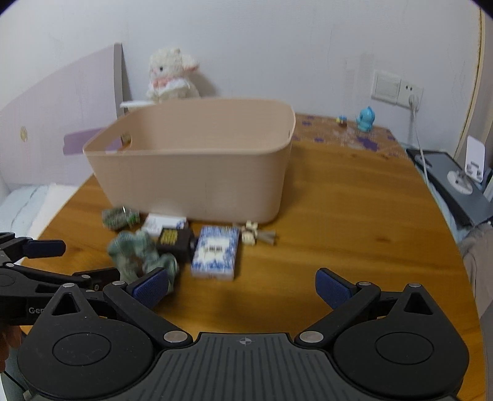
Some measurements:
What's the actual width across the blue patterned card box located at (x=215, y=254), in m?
~0.049m
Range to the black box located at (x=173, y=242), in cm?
~25.7cm
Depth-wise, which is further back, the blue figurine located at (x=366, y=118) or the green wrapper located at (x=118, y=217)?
The blue figurine
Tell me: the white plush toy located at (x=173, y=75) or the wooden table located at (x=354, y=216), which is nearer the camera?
The wooden table
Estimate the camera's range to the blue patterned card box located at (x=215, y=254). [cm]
~25.6cm
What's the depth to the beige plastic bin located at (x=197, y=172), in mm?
~244mm
